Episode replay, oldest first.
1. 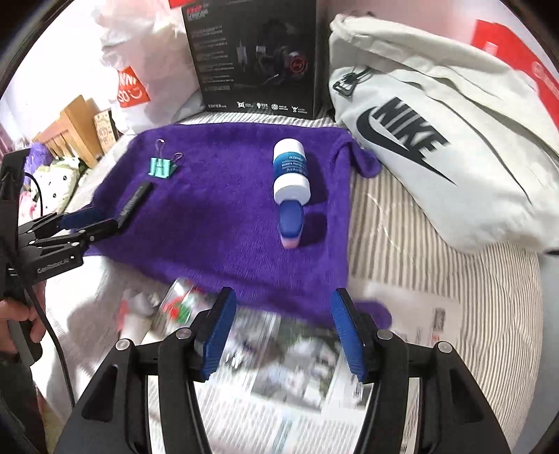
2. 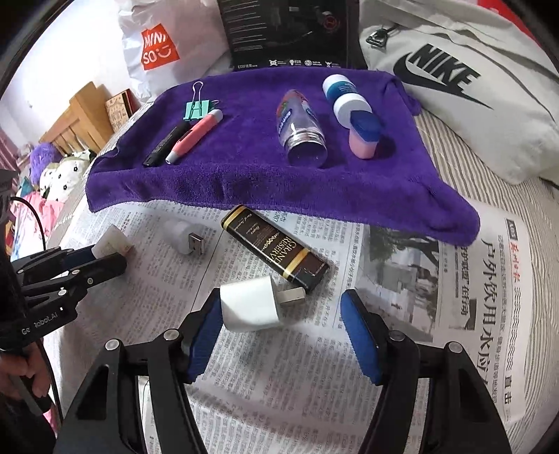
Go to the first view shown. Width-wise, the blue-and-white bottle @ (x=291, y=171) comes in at 3.5cm.
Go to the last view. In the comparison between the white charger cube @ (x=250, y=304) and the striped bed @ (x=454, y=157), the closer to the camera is the white charger cube.
